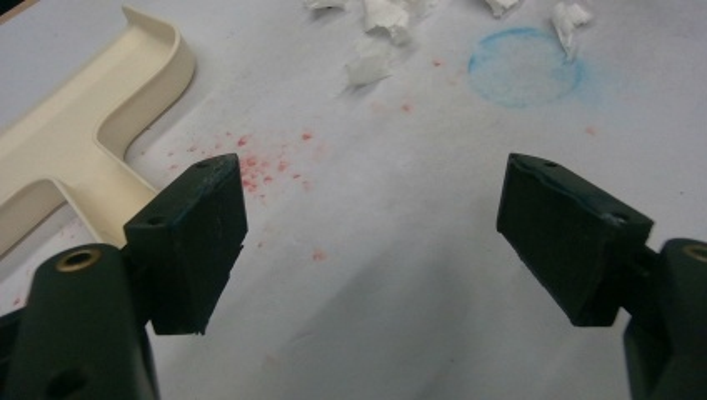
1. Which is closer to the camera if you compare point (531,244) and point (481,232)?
Point (531,244).
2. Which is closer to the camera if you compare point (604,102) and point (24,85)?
Point (604,102).
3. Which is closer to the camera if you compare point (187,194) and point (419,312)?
Point (187,194).
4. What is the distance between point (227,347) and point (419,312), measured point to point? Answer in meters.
0.066 m.
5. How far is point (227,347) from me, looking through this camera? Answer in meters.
0.124 m.
